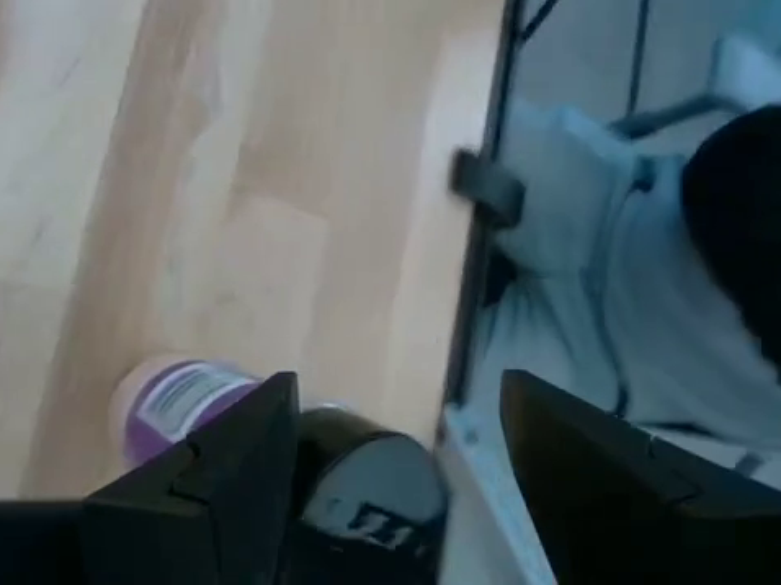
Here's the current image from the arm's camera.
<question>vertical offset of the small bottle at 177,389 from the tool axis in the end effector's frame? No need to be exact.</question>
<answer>down: 1 in</answer>
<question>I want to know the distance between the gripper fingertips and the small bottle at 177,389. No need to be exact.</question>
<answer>3 in</answer>
